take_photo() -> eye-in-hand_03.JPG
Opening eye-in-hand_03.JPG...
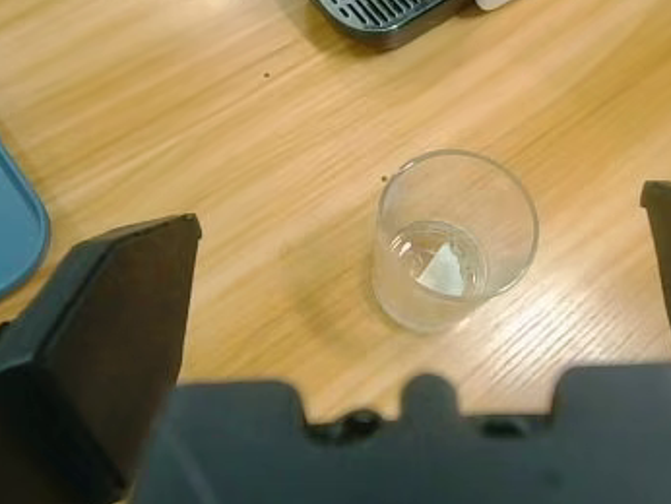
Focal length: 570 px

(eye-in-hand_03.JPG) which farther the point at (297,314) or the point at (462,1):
The point at (462,1).
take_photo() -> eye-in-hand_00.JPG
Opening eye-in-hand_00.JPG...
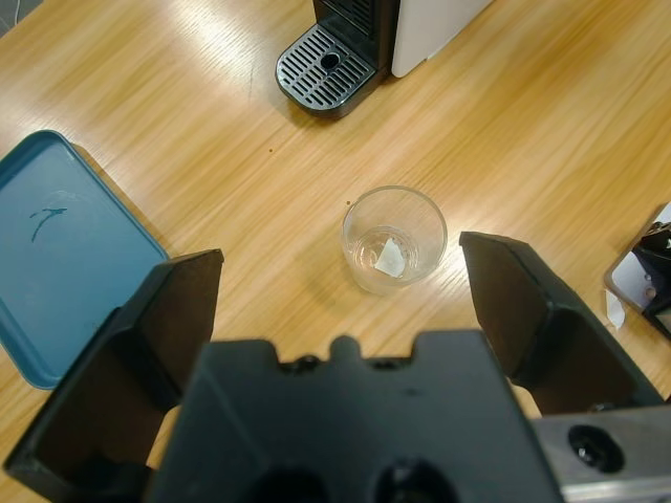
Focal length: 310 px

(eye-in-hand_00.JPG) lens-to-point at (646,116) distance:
311 mm.
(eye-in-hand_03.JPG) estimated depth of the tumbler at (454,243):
335 mm.
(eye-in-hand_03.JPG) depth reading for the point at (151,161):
348 mm.
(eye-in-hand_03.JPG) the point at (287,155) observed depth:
351 mm.
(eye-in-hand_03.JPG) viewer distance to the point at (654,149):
358 mm.
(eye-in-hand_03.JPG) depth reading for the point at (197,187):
343 mm.
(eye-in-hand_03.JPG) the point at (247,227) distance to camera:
336 mm.
